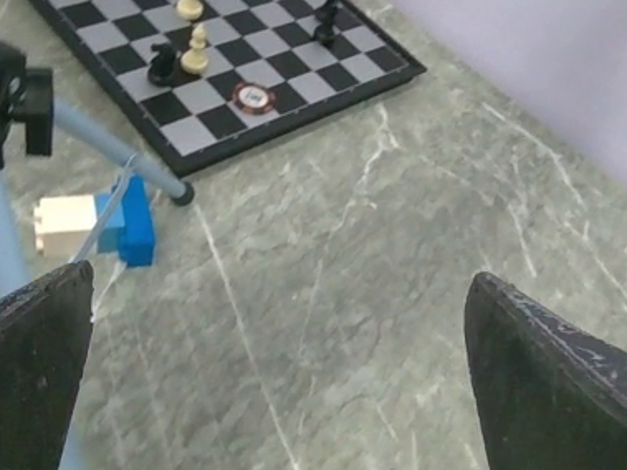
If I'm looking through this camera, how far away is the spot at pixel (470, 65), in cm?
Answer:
84.8
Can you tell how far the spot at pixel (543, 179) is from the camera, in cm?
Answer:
72.5
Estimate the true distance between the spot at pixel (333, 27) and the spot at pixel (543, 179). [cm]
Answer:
27.1
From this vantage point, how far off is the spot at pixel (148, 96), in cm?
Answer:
62.4
